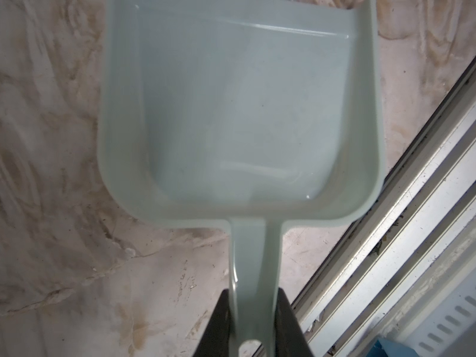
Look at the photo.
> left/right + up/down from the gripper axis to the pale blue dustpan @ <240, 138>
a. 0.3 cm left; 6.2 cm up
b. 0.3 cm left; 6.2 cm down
a.
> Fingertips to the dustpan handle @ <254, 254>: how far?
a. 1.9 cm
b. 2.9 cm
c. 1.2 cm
b.
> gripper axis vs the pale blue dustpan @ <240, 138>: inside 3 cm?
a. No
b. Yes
a.
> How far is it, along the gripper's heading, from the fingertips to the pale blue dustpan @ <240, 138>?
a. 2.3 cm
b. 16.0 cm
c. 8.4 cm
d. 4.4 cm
d.
